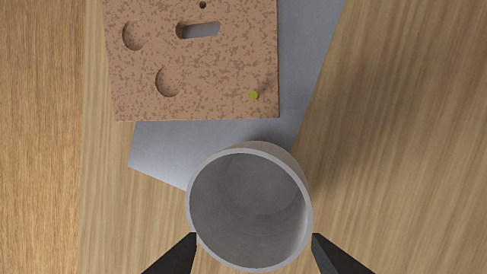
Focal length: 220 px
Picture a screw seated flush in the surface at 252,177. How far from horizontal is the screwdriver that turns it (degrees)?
90°
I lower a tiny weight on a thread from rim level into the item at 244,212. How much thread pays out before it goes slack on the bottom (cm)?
8 cm
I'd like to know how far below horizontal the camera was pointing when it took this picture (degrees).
73°
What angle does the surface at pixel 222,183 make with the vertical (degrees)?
13°
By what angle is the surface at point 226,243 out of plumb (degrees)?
1°
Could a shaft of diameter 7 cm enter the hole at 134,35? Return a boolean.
False
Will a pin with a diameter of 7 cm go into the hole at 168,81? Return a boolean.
False
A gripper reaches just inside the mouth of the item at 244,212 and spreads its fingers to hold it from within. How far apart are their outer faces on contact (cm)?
10 cm
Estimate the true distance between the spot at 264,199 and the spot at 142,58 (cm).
22 cm
